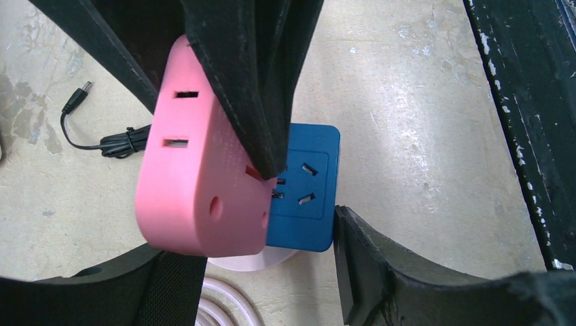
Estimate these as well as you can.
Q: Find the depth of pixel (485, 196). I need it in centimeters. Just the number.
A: 20.4
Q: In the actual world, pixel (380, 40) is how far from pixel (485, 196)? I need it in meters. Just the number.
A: 0.147
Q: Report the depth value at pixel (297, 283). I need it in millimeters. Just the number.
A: 206
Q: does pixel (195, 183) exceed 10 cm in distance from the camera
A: no
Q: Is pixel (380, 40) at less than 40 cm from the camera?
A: yes
